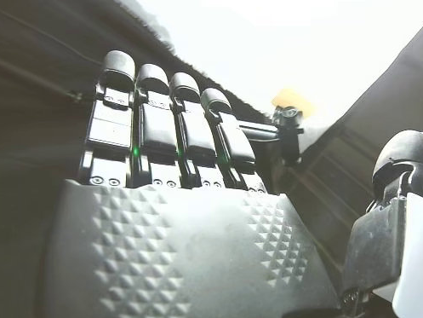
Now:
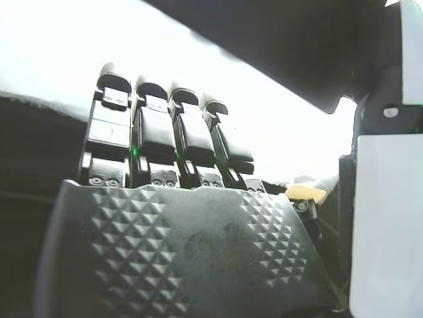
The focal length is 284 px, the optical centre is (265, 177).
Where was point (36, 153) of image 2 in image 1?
[1, 7]
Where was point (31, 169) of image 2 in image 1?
out of view
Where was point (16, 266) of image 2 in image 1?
out of view
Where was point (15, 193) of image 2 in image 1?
out of view
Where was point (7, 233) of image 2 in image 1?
out of view
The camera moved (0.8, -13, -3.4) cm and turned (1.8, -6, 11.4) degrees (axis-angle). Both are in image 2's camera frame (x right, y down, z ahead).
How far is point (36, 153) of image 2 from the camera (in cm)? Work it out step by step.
In image 1: (1, 7)
Lens distortion: too large to triangulate
Depth by eye ≈ 52.7 cm
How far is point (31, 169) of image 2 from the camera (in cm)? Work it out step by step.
In image 1: out of view, so can't triangulate
Depth by eye ≈ 52.2 cm
